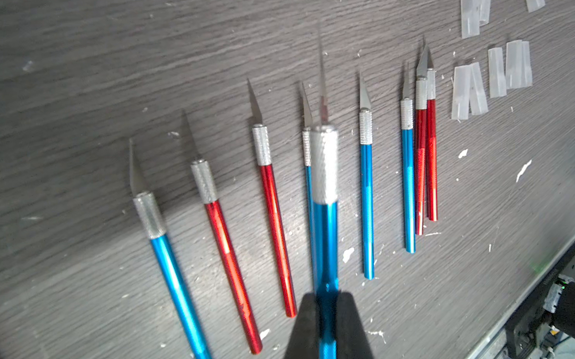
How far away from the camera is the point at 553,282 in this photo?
0.995 feet

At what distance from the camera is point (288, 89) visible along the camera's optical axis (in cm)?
14.5

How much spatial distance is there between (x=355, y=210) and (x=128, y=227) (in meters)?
0.129

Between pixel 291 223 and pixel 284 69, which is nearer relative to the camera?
pixel 284 69

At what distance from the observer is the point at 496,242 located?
25.3 cm

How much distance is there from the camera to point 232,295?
158 millimetres

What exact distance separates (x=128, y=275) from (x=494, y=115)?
297 mm

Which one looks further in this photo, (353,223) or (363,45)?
(353,223)

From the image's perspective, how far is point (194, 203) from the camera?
0.141 meters

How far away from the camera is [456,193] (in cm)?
21.5

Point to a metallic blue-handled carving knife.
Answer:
[325,165]

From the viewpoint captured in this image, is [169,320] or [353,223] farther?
[353,223]

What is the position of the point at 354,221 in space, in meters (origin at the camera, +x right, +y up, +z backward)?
(0.048, -0.027, -0.180)

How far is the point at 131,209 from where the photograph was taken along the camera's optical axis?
5.18 inches

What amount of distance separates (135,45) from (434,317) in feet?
0.960

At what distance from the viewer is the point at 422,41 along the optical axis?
0.564 ft

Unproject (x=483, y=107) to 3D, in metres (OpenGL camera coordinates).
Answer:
(0.162, 0.056, -0.192)

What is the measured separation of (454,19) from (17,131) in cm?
25.9
